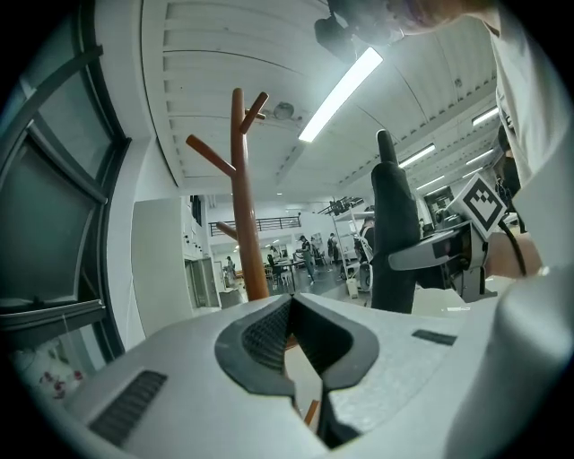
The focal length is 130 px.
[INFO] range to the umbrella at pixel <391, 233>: 15.6 cm
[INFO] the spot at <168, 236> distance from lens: 79.0 cm
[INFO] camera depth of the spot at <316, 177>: 312.3 cm
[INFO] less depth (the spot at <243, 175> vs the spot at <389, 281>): the spot at <389, 281>
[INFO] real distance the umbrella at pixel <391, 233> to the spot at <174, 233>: 117.0 cm
